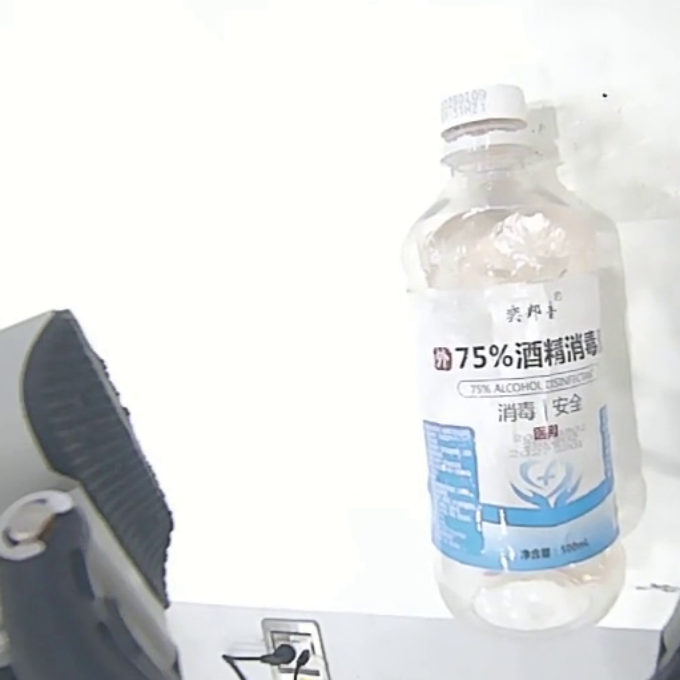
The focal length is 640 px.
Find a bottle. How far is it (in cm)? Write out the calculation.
Position in the image: (536, 490)
Endpoints: (495, 85), (549, 629)
Span in pixels = √((549 - 495)² + (629 - 85)²) = 547 px
Real span ≈ 17.3 cm
Depth = focal length · real span / span in pixels = 640 · 17.3 / 547 = 20.2 cm
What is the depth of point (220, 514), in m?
0.319
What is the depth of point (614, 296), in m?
0.233
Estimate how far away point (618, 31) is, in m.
0.222
